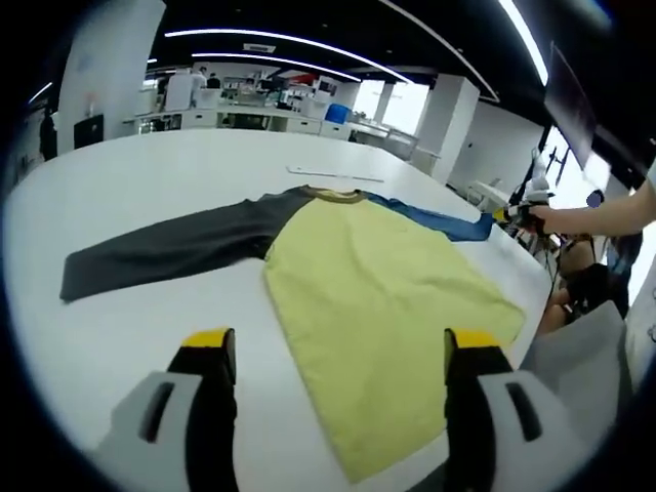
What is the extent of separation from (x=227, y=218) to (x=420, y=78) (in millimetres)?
6511

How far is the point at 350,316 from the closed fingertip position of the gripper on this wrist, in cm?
8.7

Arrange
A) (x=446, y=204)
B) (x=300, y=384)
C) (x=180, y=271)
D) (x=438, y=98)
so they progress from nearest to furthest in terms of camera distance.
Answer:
1. (x=300, y=384)
2. (x=180, y=271)
3. (x=446, y=204)
4. (x=438, y=98)

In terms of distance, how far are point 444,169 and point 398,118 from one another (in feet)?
7.77

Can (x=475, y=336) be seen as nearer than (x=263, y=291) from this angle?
Yes

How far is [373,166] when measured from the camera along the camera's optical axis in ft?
2.54

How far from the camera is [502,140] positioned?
3.50m

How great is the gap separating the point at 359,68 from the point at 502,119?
4.70 m

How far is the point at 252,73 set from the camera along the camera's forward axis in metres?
4.72

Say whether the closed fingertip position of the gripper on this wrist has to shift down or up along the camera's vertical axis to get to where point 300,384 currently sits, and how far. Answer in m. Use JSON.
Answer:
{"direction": "down", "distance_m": 0.062}

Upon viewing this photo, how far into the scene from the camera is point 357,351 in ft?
0.58

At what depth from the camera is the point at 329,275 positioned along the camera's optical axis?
0.25 metres

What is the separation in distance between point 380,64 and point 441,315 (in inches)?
254.85

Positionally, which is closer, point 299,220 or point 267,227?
point 267,227

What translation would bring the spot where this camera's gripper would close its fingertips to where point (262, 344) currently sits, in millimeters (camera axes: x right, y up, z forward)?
(-60, -37, 35)

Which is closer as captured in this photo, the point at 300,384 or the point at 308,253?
the point at 300,384

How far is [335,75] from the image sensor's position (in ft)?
19.02

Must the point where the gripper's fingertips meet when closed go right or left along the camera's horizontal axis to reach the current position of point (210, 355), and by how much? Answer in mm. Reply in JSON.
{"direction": "left", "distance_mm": 54}

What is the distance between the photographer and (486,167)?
401.3 cm

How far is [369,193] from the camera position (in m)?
0.49

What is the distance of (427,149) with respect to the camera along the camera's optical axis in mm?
4094

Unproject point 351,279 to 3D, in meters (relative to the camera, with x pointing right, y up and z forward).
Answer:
(0.016, -0.045, 0.250)

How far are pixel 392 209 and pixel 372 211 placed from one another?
0.07 m

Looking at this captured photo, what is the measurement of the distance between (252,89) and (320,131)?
4.10 m

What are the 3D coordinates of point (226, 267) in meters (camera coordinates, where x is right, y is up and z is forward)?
(-0.124, -0.029, 0.216)

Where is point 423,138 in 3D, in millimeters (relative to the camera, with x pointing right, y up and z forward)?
(1907, 2261, 4143)

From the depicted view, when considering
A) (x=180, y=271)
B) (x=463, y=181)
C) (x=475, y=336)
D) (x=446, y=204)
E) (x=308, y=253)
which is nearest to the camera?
(x=475, y=336)
